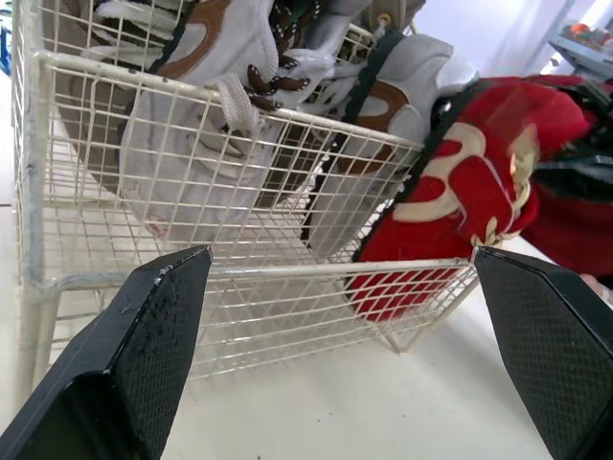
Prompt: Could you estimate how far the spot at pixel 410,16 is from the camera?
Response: 9.3 in.

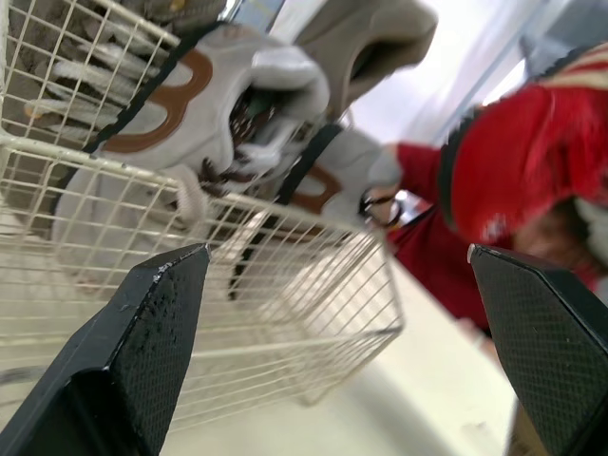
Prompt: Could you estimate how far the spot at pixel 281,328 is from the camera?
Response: 12.9 in.

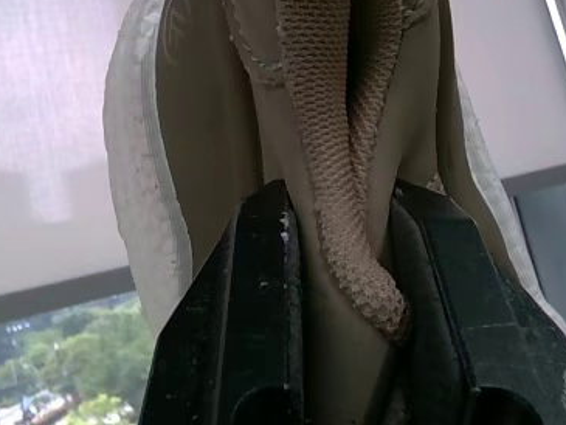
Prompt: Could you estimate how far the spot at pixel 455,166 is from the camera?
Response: 3.9 in.

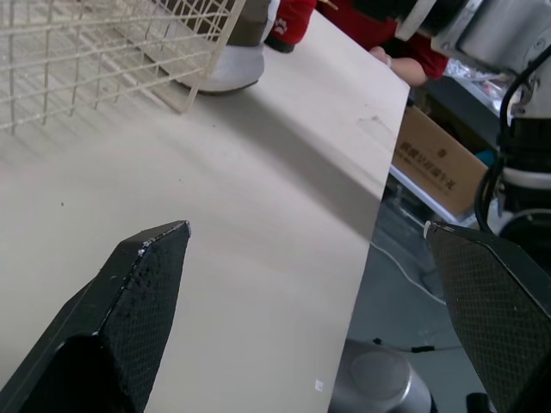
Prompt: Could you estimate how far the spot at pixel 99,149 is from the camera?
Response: 7.6 in.

